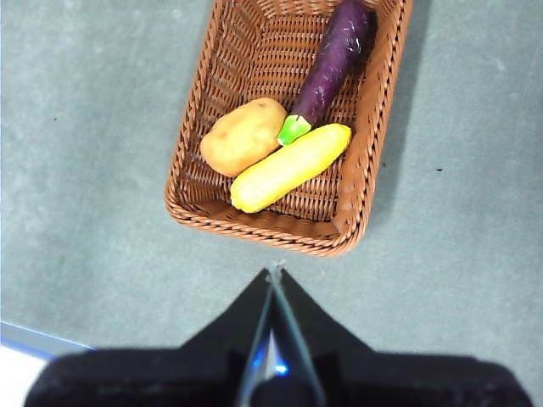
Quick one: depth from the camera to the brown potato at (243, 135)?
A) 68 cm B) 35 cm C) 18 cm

B

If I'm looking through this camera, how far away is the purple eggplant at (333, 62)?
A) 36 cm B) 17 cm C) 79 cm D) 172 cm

A

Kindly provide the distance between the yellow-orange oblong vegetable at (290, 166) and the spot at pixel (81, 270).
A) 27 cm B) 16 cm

A

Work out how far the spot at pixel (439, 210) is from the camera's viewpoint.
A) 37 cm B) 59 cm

A

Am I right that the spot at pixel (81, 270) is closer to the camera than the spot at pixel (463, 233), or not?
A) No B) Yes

A

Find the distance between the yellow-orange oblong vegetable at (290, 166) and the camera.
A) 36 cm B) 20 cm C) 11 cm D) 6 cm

A

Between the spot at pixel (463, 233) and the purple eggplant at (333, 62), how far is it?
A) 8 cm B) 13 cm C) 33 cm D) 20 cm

D

